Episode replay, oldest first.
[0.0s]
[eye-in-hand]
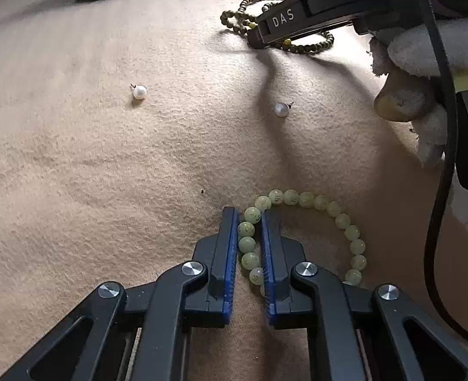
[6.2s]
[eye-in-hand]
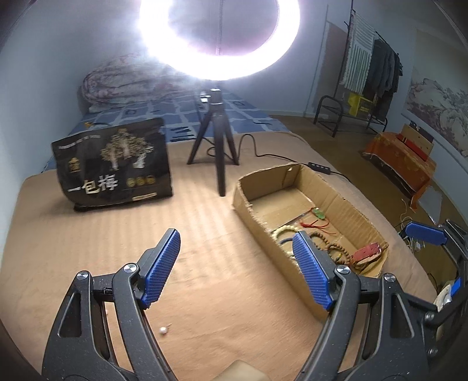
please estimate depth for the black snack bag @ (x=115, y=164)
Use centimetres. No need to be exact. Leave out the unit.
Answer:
27
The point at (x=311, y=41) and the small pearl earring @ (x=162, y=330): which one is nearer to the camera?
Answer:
small pearl earring @ (x=162, y=330)
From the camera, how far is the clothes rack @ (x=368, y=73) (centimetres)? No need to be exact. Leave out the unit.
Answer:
140
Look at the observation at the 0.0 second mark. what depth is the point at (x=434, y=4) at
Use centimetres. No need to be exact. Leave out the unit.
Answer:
6
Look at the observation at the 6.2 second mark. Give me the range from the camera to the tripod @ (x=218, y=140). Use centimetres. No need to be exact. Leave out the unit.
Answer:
33
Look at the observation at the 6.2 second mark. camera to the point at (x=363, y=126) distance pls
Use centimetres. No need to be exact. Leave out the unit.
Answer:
233
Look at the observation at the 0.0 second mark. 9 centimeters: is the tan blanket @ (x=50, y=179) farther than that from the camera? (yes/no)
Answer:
yes
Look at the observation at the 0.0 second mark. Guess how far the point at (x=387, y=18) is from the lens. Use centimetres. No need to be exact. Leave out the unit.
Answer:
9
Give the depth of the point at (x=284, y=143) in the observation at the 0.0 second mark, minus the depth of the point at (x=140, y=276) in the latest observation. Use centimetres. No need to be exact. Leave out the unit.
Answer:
8
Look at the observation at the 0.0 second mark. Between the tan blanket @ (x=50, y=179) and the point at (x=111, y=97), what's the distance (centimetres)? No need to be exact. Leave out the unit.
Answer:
7
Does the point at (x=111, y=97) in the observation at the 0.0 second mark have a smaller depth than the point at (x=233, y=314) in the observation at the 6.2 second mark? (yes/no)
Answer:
yes
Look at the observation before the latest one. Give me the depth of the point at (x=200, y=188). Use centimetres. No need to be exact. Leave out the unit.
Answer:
13
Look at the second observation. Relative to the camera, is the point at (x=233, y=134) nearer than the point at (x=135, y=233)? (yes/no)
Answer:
no
